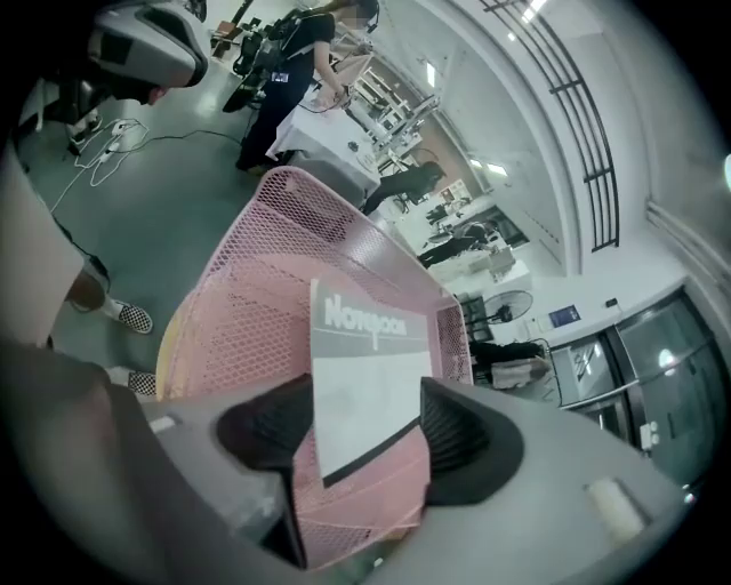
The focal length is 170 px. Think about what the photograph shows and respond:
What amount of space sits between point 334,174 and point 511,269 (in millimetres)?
3450

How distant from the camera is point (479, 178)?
383.1cm

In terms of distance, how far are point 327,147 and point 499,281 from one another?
3.259 meters

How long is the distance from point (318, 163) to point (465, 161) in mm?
5296

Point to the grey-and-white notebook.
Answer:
(372, 344)

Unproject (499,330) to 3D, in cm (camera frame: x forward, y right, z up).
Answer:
(239.0, 216.9, -64.0)

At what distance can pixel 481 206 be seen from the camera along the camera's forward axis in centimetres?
423.0

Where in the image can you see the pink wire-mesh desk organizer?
(264, 263)

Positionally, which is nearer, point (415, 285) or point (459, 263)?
point (415, 285)

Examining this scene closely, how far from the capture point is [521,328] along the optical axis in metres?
2.126

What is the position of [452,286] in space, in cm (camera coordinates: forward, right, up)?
(331.3, 174.5, 11.5)

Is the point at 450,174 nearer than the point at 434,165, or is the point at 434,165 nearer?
the point at 434,165

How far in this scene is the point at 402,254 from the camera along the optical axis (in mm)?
173

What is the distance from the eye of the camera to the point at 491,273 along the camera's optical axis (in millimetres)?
2875

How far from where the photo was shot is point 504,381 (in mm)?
1820

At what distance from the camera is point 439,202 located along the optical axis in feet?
15.150

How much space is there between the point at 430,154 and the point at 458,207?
5.805ft

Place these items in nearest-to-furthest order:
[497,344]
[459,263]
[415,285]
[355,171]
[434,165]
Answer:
[415,285], [355,171], [434,165], [497,344], [459,263]

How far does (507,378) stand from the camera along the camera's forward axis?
1.780 m
